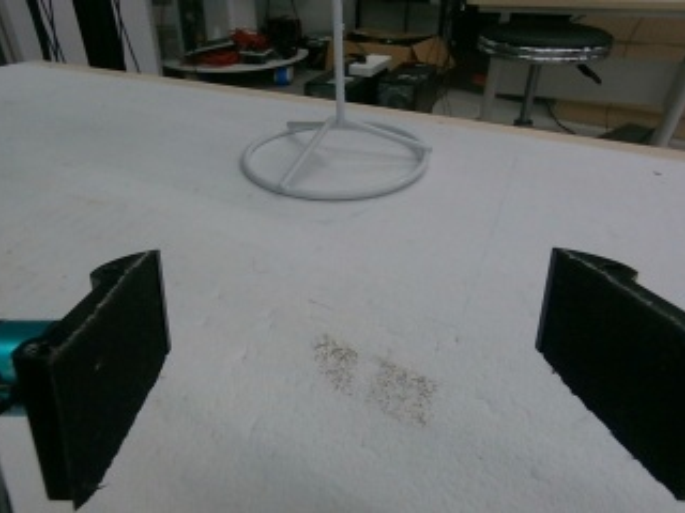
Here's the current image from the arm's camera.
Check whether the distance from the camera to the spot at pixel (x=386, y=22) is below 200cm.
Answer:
No
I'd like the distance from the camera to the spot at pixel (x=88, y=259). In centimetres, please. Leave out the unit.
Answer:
23.6
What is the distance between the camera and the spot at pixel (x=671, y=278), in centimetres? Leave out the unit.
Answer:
23.7
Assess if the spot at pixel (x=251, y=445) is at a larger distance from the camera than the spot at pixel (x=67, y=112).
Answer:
No
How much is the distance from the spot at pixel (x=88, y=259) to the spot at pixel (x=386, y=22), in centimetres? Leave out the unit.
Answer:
296.1
